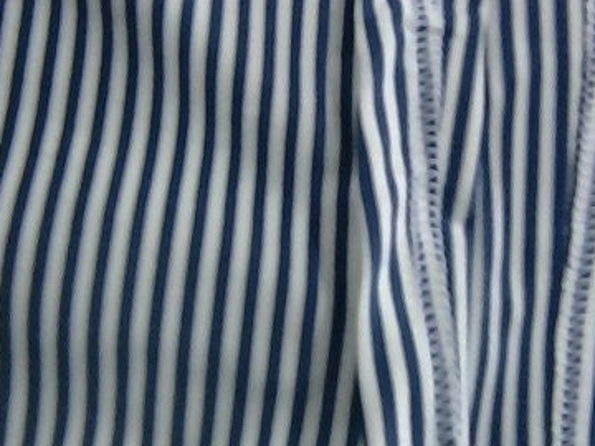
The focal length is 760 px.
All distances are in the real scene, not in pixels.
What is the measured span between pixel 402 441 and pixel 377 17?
0.092 metres

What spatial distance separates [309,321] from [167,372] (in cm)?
3.2

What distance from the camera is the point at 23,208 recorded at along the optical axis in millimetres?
161

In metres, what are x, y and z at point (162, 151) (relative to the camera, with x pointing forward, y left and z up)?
(0.166, 0.029, 0.015)

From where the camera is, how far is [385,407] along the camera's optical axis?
0.519ft

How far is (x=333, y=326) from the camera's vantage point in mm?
163

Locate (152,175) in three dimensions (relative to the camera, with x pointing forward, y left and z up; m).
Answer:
(0.165, 0.031, 0.010)

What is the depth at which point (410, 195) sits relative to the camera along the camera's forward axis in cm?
16.6

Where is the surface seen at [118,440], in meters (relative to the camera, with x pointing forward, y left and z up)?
(0.159, 0.037, -0.045)

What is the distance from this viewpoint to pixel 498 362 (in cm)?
16.5

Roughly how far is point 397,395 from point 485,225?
0.137 ft

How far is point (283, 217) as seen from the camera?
0.166 meters

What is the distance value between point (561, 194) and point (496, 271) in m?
0.024

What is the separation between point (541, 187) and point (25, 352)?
0.117 meters

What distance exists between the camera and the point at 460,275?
16.4 cm

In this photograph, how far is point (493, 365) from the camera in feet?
0.536

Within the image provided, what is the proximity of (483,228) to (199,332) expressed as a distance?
0.214 ft

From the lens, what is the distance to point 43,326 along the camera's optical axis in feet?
0.520
